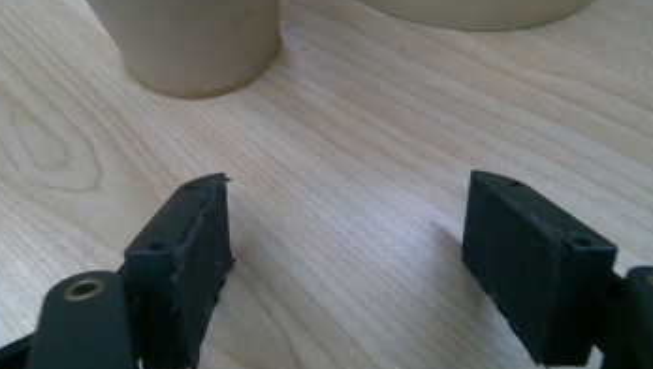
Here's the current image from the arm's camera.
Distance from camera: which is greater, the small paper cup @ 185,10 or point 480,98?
Point 480,98.
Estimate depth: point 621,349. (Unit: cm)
5.7cm.
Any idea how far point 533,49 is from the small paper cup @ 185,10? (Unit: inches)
4.7in.
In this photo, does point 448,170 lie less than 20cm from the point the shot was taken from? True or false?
True.
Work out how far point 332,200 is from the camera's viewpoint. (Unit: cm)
11.5cm.
